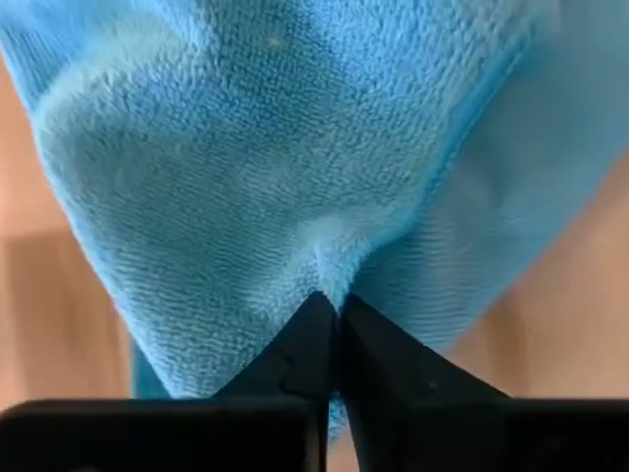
When the blue towel seen at (x=321, y=262) and point (x=520, y=362) are compared by distance to the camera, the closer is the blue towel seen at (x=321, y=262).
The image puts point (x=195, y=342) at a depth of 4.9 inches.
From the lens, point (x=232, y=325) is about 4.9 inches away.
